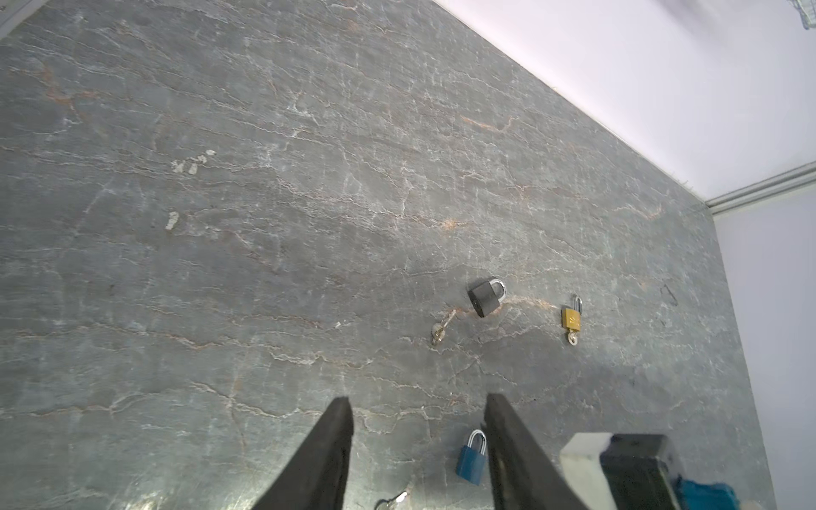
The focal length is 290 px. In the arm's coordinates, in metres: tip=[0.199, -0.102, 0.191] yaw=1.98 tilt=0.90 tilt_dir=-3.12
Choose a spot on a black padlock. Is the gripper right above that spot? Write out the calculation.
Black padlock: at (483, 296)
Where the gripper would land: (320, 382)
Offset right in the image ~ 0.172 m
Offset up in the image ~ 0.082 m
Image right, in the arm's axes = (cos(yaw), sin(yaw)) = (cos(1.98), sin(1.98)) = (-0.398, 0.917)
Image up, in the arm's axes = (-sin(yaw), cos(yaw)) = (-0.917, -0.398)
Move = offset right * image right + offset up * image up = 0.172 * (-0.398, 0.917) + 0.082 * (-0.917, -0.398) = (-0.144, 0.125) m
New position = tip + move = (0.199, -0.102) + (-0.144, 0.125) = (0.055, 0.023) m
Length of the move = sqrt((-0.144)**2 + 0.125**2) = 0.191 m
Lined up (within 0.02 m)? 0.191 >= 0.02, so no
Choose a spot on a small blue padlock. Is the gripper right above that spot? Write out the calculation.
Small blue padlock: at (471, 459)
Where the gripper would land: (320, 382)
Offset right in the image ~ 0.145 m
Offset up in the image ~ -0.067 m
Image right, in the arm's axes = (cos(yaw), sin(yaw)) = (cos(1.98), sin(1.98)) = (-0.398, 0.917)
Image up, in the arm's axes = (-sin(yaw), cos(yaw)) = (-0.917, -0.398)
Move = offset right * image right + offset up * image up = 0.145 * (-0.398, 0.917) + (-0.067) * (-0.917, -0.398) = (0.004, 0.160) m
New position = tip + move = (0.199, -0.102) + (0.004, 0.160) = (0.203, 0.058) m
Length of the move = sqrt(0.004**2 + 0.160**2) = 0.160 m
Lined up (within 0.02 m)? 0.160 >= 0.02, so no
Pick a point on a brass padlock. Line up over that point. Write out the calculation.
Brass padlock: at (570, 314)
Where the gripper would land: (320, 382)
Offset right in the image ~ 0.316 m
Offset up in the image ~ 0.071 m
Image right, in the arm's axes = (cos(yaw), sin(yaw)) = (cos(1.98), sin(1.98)) = (-0.398, 0.917)
Image up, in the arm's axes = (-sin(yaw), cos(yaw)) = (-0.917, -0.398)
Move = offset right * image right + offset up * image up = 0.316 * (-0.398, 0.917) + 0.071 * (-0.917, -0.398) = (-0.191, 0.262) m
New position = tip + move = (0.199, -0.102) + (-0.191, 0.262) = (0.008, 0.160) m
Length of the move = sqrt((-0.191)**2 + 0.262**2) = 0.324 m
Lined up to begin with (within 0.02 m)? 0.324 >= 0.02, so no
